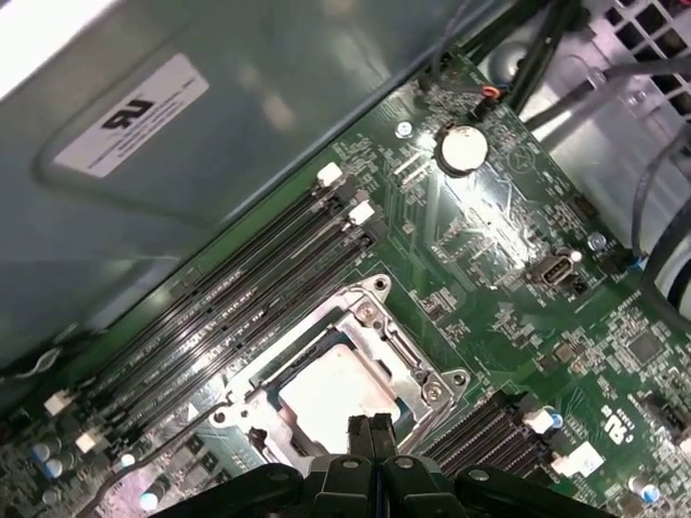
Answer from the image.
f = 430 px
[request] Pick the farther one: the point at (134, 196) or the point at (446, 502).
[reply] point at (134, 196)
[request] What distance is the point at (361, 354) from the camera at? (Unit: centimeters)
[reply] 18.6
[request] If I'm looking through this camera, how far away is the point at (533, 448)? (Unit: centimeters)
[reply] 18.6
